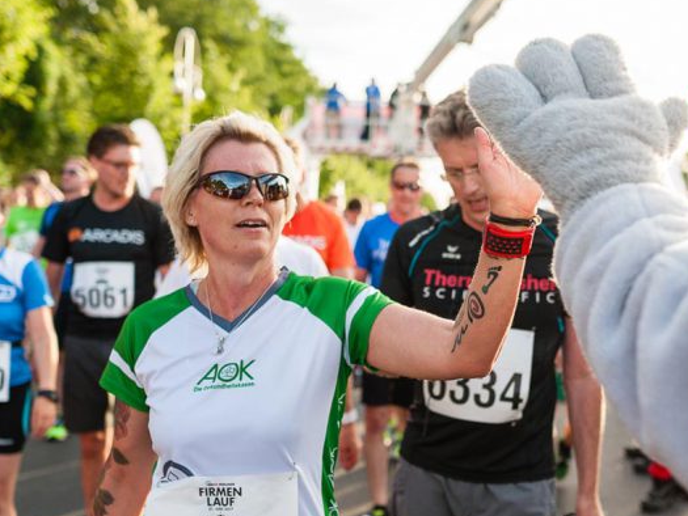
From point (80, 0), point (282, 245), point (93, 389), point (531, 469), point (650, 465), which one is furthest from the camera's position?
point (80, 0)

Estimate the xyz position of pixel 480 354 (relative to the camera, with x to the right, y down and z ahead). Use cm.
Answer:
(29, 21, 172)

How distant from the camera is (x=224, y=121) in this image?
2274 mm

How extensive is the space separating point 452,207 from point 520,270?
1.40 metres

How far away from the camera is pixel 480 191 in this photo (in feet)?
9.14

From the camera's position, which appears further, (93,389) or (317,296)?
(93,389)

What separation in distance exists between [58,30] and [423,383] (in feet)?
131

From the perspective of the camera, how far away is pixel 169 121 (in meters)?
27.5

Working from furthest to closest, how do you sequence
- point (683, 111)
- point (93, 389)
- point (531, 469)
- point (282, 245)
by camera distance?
point (93, 389) > point (282, 245) > point (531, 469) > point (683, 111)

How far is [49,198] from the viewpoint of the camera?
35.5 feet

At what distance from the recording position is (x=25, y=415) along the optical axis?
13.5 ft

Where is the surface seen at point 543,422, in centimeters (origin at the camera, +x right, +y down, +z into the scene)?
(70, 58, 280)

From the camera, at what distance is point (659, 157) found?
90cm

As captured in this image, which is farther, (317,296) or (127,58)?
(127,58)

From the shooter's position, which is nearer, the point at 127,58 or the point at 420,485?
the point at 420,485

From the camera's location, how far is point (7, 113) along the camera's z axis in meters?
29.3

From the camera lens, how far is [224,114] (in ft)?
7.77

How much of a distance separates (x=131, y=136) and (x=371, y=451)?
2.41 meters

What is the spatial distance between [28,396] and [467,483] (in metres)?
2.55

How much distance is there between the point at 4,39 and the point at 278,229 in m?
19.6

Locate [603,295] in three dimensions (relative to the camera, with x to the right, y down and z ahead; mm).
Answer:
(253, 37, 778)

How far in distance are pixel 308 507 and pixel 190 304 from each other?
62 cm

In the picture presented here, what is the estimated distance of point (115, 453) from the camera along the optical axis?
7.19ft
